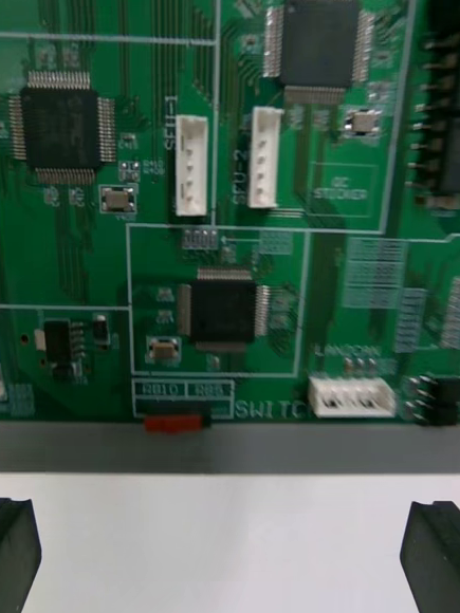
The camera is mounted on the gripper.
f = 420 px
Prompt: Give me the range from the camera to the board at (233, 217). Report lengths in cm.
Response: 6.0 centimeters.

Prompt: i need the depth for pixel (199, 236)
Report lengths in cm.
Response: 6.1 centimeters.

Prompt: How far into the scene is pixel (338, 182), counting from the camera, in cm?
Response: 5.9 centimeters.

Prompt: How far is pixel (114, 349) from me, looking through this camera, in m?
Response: 0.065 meters.

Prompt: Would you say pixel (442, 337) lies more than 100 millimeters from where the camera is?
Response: No.

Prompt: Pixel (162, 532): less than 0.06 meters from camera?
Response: No.

